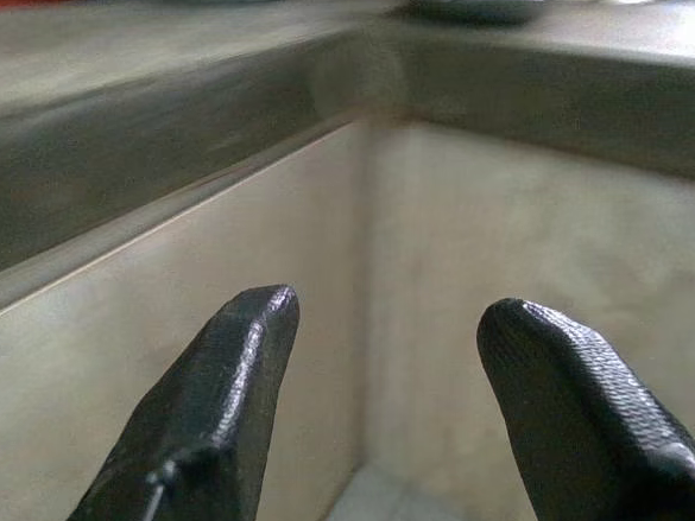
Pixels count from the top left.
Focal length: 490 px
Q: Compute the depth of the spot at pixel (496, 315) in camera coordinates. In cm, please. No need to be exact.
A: 10cm.
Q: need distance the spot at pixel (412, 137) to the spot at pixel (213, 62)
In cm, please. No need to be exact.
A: 20cm.
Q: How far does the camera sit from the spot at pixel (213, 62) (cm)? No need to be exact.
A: 36cm.
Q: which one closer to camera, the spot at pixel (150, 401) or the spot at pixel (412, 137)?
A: The spot at pixel (150, 401).
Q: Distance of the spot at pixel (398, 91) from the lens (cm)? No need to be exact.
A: 44cm.
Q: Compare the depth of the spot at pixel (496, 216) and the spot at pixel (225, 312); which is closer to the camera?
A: The spot at pixel (225, 312).
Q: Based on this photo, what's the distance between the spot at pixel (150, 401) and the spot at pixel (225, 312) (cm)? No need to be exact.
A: 2cm.
